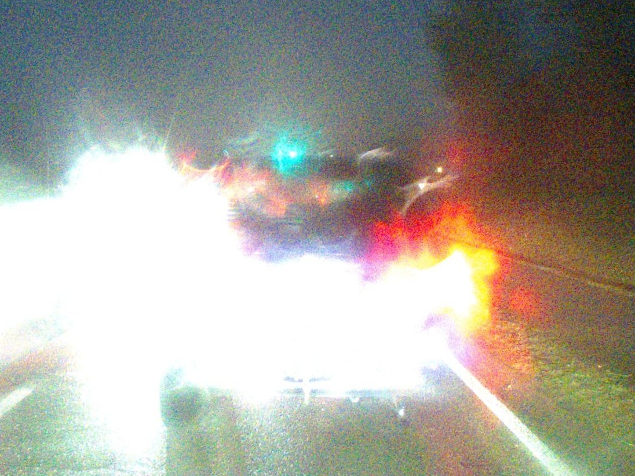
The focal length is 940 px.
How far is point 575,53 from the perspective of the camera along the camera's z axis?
29.5 m

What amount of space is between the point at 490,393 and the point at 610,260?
522 inches

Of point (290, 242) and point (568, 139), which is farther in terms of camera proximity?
point (568, 139)

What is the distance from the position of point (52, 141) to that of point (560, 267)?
1569 centimetres

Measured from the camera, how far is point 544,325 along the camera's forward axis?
978 centimetres

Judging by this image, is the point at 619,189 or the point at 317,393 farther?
the point at 619,189

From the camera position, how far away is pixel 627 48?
23544 mm

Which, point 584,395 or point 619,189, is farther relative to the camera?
point 619,189

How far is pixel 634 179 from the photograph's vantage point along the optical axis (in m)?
23.3

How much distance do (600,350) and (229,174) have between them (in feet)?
14.5

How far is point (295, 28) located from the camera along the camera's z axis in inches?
202

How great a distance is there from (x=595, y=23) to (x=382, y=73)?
63.3ft

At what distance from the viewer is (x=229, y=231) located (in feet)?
17.4

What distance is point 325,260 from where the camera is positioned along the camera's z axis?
17.5 ft

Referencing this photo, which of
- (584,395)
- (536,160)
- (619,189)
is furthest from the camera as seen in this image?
(536,160)

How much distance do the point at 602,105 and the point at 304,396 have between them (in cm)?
2143

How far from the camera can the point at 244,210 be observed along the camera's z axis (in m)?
5.32

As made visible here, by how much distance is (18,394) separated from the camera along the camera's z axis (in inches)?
272

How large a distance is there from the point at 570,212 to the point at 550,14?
17.7 ft

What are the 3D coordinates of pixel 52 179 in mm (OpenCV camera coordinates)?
(-7840, -1639, 27465)

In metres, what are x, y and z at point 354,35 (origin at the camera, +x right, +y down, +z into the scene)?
(0.21, -1.08, 5.20)

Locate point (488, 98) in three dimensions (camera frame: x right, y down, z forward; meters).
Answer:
(6.73, -5.23, 36.72)

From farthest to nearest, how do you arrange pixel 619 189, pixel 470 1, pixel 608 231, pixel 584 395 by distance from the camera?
pixel 470 1 → pixel 619 189 → pixel 608 231 → pixel 584 395
